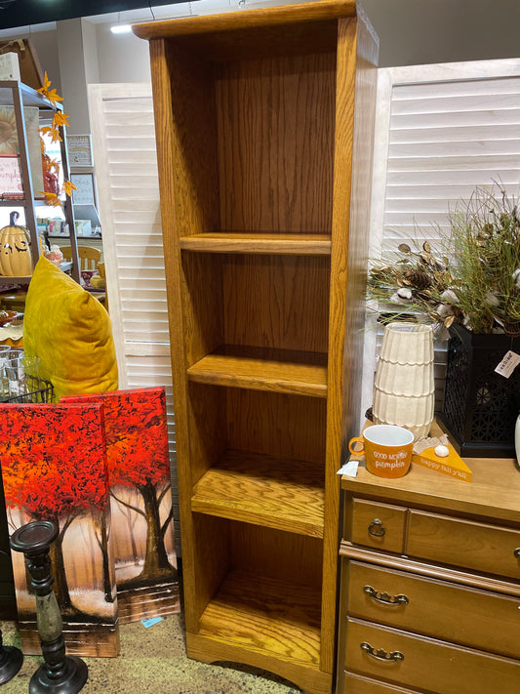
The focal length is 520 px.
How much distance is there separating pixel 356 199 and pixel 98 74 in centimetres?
580

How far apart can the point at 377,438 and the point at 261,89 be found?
1.04 metres

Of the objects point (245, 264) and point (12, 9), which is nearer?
point (245, 264)

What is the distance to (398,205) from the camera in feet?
5.09

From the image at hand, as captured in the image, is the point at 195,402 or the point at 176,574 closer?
the point at 195,402

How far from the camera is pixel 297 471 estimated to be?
168cm

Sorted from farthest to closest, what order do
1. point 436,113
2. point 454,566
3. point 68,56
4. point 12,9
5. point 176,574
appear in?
point 68,56 > point 12,9 > point 176,574 > point 436,113 > point 454,566

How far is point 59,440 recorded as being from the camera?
153 cm

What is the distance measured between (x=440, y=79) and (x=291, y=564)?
1.64m

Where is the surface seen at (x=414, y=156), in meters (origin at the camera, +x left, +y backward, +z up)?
(-0.45, -1.50, 0.55)

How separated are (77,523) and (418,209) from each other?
1.41 metres

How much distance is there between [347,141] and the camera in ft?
3.77

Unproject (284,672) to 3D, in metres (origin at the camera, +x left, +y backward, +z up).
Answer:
(-0.07, -1.54, -0.97)

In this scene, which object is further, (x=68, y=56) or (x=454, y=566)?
(x=68, y=56)

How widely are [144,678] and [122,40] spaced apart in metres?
6.14

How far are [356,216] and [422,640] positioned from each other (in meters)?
1.08

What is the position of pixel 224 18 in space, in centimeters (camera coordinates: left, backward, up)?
(8, -113, 72)

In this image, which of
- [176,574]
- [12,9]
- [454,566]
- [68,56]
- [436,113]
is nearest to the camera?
[454,566]

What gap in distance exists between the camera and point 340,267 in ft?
4.01

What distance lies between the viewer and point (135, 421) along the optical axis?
167cm

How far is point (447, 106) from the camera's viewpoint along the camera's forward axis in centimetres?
144

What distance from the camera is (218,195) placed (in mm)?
1614

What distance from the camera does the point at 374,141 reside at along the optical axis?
150 centimetres
